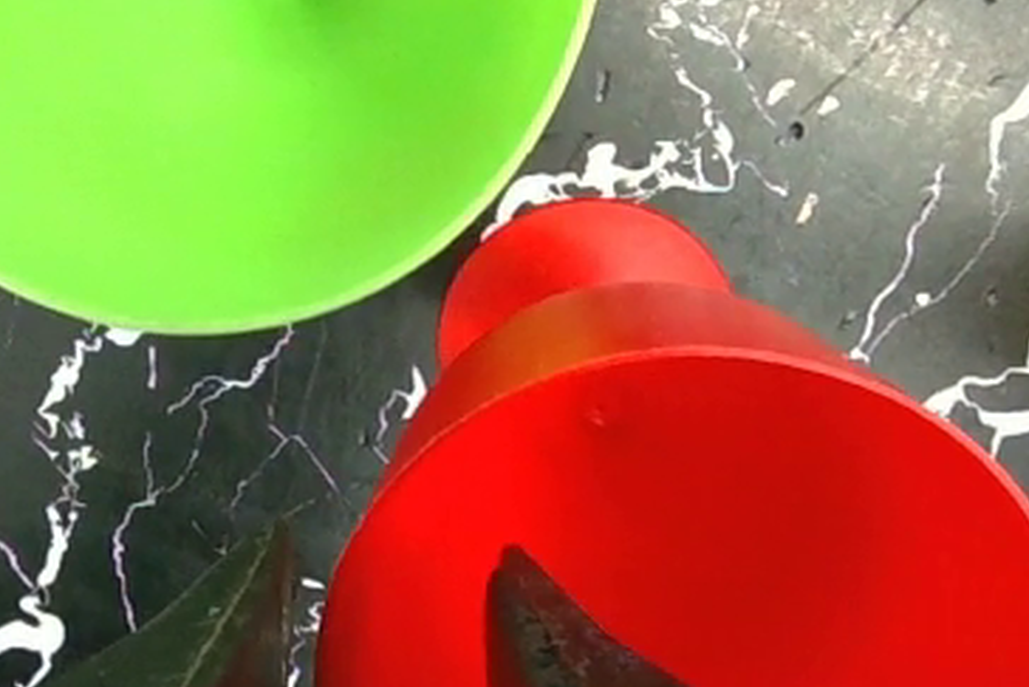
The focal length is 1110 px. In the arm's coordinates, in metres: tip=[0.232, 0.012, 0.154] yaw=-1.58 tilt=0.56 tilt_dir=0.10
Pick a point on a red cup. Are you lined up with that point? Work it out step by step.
Red cup: at (691, 547)
Going straight down, the gripper lands at: (384, 566)
Gap right in the image ≈ 0.049 m
Gap up in the image ≈ -0.014 m
Image right, in the arm's axes = (cos(yaw), sin(yaw)) = (cos(-1.58), sin(-1.58)) = (-0.009, -1.000)
Image up, in the arm's axes = (-sin(yaw), cos(yaw)) = (1.000, -0.009)
Move = gap right × image right + gap up × image up = 0.049 × (-0.009, -1.000) + (-0.014) × (1.000, -0.009) = (-0.014, -0.049) m
New position = tip + move = (0.232, 0.012) + (-0.014, -0.049) = (0.218, -0.037) m
Length of the move = √((-0.014)² + (-0.049)²) = 0.051 m
Lined up (within 0.02 m)? 0.051 ≥ 0.02, so no
